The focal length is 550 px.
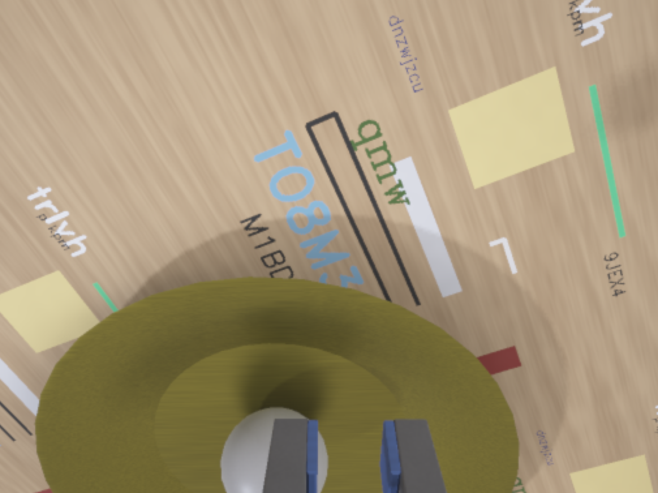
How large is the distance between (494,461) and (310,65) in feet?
0.57

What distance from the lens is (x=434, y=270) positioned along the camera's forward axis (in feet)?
0.68

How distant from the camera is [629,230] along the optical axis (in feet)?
0.64

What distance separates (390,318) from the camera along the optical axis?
0.19 meters

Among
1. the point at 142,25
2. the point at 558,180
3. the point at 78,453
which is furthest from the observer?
the point at 78,453

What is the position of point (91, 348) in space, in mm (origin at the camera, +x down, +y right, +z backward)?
(37, -87, -201)

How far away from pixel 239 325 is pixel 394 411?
8.0cm

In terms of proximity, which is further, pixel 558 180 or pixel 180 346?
pixel 180 346

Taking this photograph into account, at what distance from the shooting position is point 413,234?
0.20 meters

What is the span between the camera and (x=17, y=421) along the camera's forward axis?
24.9 centimetres

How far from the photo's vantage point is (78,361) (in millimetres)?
204

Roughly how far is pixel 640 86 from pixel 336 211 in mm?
104

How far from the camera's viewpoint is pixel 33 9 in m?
0.16

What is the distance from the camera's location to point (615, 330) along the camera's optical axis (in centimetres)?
21.8

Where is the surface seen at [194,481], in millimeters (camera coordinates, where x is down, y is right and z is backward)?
(112, -64, -261)

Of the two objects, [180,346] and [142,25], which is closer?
[142,25]

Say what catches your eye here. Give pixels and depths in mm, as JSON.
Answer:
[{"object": "plate", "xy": [248, 356], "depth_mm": 223}, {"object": "ball", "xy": [253, 453], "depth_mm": 204}]

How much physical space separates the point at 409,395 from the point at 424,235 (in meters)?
0.07
